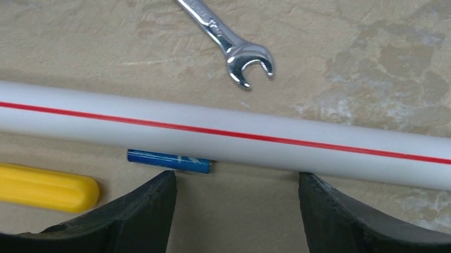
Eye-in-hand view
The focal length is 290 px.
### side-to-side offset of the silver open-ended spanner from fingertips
0.9 cm to the left

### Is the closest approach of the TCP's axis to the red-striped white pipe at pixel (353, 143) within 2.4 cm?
Nope

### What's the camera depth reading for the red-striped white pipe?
13.1 cm

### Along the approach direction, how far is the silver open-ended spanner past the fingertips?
6.4 cm

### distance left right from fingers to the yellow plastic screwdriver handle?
10.0 cm to the left

